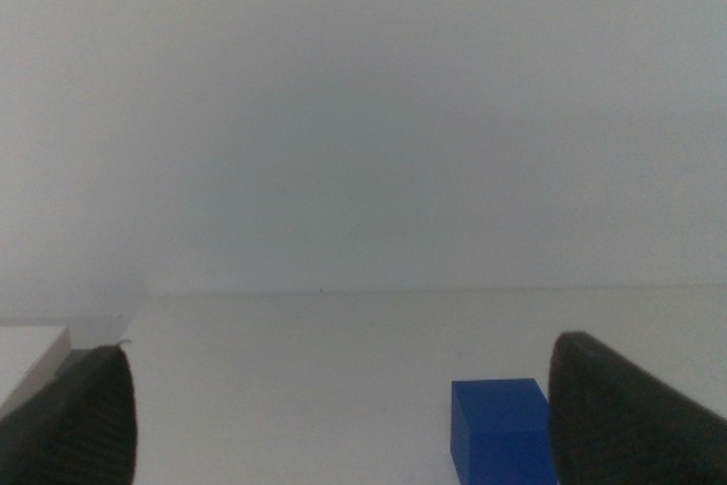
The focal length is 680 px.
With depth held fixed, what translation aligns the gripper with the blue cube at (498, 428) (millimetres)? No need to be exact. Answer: right 93 mm; down 165 mm
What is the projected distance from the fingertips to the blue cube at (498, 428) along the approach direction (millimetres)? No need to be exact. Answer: about 200 mm
